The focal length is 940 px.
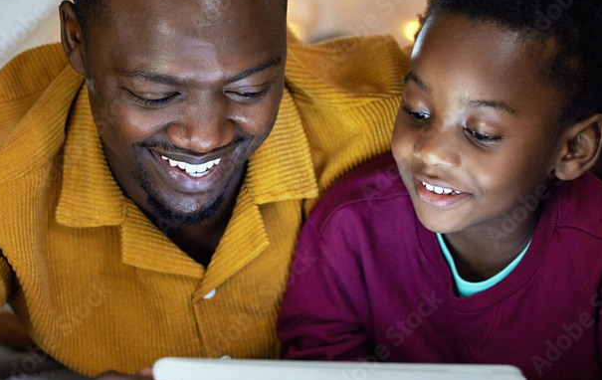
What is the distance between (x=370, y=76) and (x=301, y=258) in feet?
0.94

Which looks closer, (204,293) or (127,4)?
(127,4)

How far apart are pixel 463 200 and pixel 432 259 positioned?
117 mm

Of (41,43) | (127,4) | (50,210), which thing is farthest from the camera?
(41,43)

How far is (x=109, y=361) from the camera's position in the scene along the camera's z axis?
121cm

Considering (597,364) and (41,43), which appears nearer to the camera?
(597,364)

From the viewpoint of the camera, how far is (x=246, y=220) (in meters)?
1.16

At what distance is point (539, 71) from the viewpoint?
1021mm

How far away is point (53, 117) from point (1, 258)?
0.18 metres

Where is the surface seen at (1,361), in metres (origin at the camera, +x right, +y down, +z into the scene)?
(-0.42, 0.24, 1.33)

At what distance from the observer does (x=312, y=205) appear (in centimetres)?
122

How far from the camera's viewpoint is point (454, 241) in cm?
116

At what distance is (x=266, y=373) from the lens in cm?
81

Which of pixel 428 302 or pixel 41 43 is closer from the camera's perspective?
pixel 428 302

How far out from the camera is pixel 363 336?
1.19 metres

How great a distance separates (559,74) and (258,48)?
1.11 feet

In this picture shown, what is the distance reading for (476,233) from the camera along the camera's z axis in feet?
3.76

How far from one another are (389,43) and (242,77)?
1.45 feet

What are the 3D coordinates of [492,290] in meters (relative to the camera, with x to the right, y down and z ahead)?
(0.22, 0.12, 1.09)

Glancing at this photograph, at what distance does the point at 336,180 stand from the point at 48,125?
0.37 meters

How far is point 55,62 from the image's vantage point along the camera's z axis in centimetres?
123

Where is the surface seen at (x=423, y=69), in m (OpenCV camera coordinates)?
(0.14, -0.14, 1.05)

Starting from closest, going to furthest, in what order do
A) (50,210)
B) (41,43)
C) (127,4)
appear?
(127,4)
(50,210)
(41,43)
